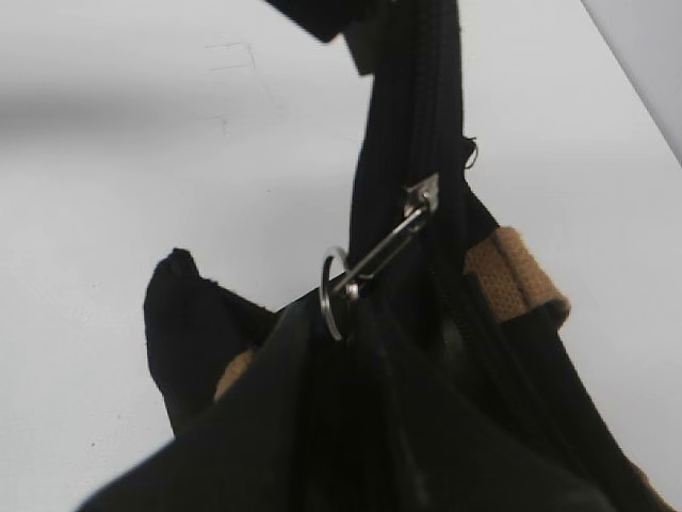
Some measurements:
Judging by eye, pixel [569, 93] is 44.6cm from the camera.
In this image, the depth of pixel [335, 116] is roughly 41.7cm.
From pixel [569, 93] to pixel [227, 245] it is 31.2cm.
